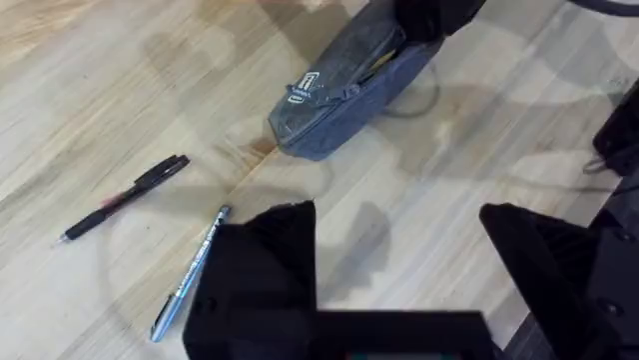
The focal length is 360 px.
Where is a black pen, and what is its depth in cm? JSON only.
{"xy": [174, 164], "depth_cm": 36.0}
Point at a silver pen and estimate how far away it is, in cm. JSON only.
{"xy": [174, 301], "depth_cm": 34.9}
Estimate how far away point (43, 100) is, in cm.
34.7
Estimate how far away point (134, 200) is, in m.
0.355
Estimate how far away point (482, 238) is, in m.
0.440
